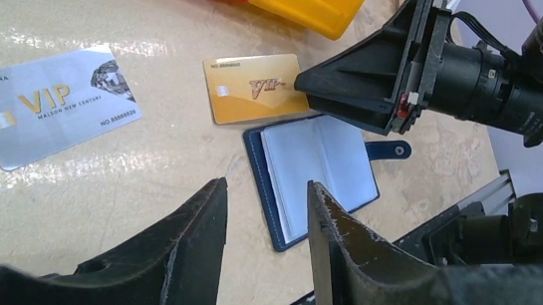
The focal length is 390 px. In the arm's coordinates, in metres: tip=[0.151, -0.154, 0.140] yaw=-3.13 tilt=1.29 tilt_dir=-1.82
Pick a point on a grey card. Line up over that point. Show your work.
Grey card: pixel (34, 110)
Where the gripper would land: (127, 217)
Error right in the image ≈ -0.060 m
Error up in the image ≈ 0.055 m
Image right, in the arm's axes = (cos(yaw), sin(yaw)) = (cos(-3.13), sin(-3.13)) = (-1.000, -0.012)
Image up, in the arm's axes = (-sin(yaw), cos(yaw)) = (0.012, -1.000)
Move = error right · image right + error up · image up = -0.060 · (-1.000, -0.012) + 0.055 · (0.012, -1.000) = (0.061, -0.054) m
New position = tip + move = (0.151, -0.154) + (0.061, -0.054) = (0.212, -0.208) m
Distance to move = √(0.061² + (-0.054)²) = 0.081 m
Lined up to begin with (within 0.02 m)? 0.081 ≥ 0.02, so no
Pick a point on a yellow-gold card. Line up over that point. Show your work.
Yellow-gold card: pixel (248, 88)
Where the gripper would land: (127, 217)
Error right in the image ≈ 0.088 m
Error up in the image ≈ 0.115 m
Image right, in the arm's axes = (cos(yaw), sin(yaw)) = (cos(-3.13), sin(-3.13)) = (-1.000, -0.012)
Image up, in the arm's axes = (-sin(yaw), cos(yaw)) = (0.012, -1.000)
Move = error right · image right + error up · image up = 0.088 · (-1.000, -0.012) + 0.115 · (0.012, -1.000) = (-0.087, -0.116) m
New position = tip + move = (0.151, -0.154) + (-0.087, -0.116) = (0.064, -0.270) m
Distance to move = √((-0.087)² + (-0.116)²) = 0.145 m
Lined up to begin with (within 0.02 m)? 0.145 ≥ 0.02, so no
